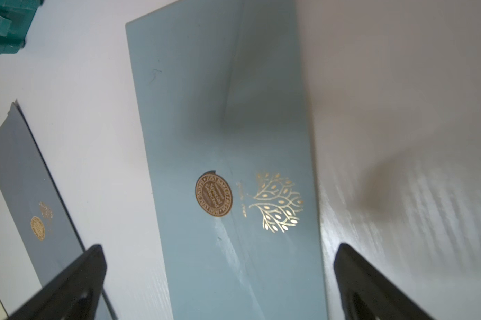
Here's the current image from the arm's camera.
Among the round gold seal located at [212, 188] and the grey envelope located at [53, 244], the end effector's fingertips are closer to the round gold seal.
